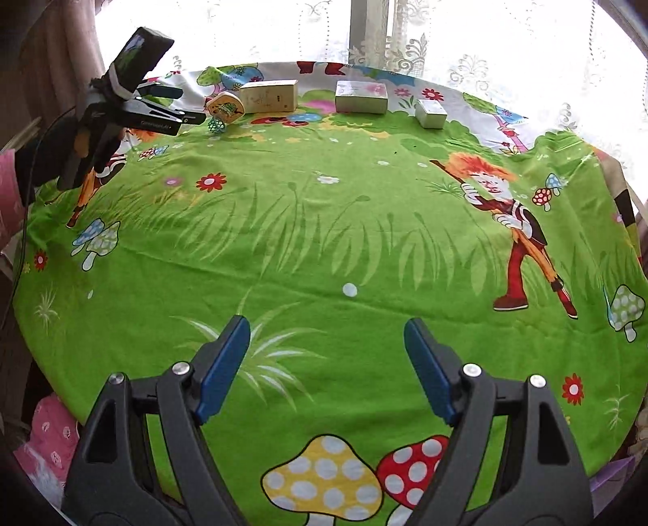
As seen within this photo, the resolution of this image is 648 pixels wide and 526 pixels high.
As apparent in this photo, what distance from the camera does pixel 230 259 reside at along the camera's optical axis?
0.584 ft

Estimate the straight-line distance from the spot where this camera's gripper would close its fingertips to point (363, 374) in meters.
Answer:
0.04

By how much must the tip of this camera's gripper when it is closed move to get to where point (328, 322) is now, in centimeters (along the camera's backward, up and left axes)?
(-2.1, -0.7, 0.1)

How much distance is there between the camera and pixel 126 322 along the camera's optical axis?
138mm

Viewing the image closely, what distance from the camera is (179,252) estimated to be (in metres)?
0.18

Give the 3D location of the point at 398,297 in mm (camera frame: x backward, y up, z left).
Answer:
(-162, -31, -48)

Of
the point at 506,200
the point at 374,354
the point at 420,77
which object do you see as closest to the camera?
the point at 374,354

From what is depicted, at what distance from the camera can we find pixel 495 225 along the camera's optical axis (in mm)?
211

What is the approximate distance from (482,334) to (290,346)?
0.13 m

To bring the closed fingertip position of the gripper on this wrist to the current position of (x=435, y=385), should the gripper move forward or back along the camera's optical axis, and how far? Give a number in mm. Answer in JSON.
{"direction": "back", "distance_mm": 57}

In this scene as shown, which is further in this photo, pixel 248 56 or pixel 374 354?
pixel 248 56

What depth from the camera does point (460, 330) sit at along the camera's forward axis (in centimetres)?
14.5

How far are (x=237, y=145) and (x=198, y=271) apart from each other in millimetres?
202

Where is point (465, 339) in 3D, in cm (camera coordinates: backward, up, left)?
(-14.1, -5.8, -9.2)

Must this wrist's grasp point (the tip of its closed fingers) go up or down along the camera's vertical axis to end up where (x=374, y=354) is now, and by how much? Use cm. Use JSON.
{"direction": "down", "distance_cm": 2.4}

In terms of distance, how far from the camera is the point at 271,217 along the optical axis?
0.21 meters

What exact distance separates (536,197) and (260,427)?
39.2 centimetres

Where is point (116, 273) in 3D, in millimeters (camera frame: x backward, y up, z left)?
(-163, -19, 187)

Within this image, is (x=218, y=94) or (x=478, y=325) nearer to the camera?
(x=478, y=325)

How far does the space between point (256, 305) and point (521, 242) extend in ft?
0.83

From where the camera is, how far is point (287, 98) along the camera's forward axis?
1.173 ft

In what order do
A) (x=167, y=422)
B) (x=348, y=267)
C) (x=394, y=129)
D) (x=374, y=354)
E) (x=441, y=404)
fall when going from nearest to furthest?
(x=167, y=422)
(x=441, y=404)
(x=374, y=354)
(x=348, y=267)
(x=394, y=129)

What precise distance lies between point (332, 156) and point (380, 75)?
0.30 meters

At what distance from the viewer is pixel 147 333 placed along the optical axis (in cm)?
13.6

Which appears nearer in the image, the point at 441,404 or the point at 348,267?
the point at 441,404

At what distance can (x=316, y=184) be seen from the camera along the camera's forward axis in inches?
9.30

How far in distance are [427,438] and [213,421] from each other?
0.400 ft
